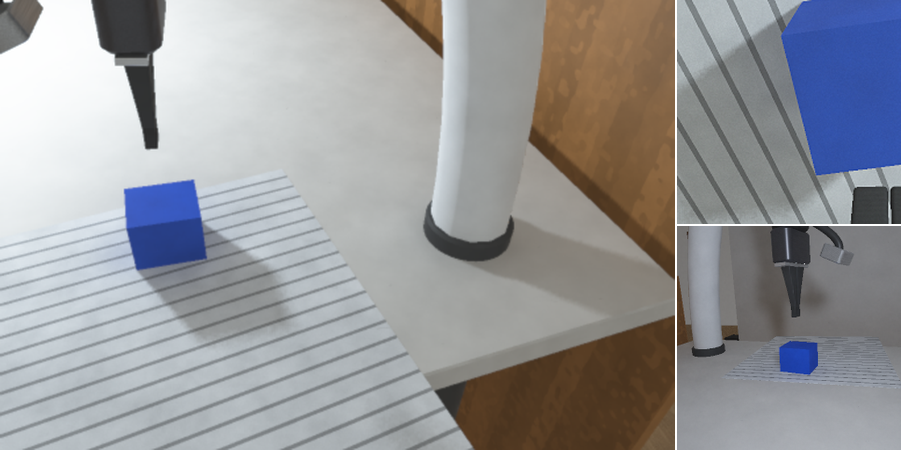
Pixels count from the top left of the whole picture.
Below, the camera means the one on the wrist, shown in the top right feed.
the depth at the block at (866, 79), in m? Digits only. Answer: 0.173
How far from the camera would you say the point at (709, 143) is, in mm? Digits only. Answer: 266
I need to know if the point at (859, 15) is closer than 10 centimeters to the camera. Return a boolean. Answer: false
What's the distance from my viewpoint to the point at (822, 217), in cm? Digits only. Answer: 27.9
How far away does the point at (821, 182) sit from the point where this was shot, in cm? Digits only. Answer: 26.6
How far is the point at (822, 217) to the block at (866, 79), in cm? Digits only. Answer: 13.2
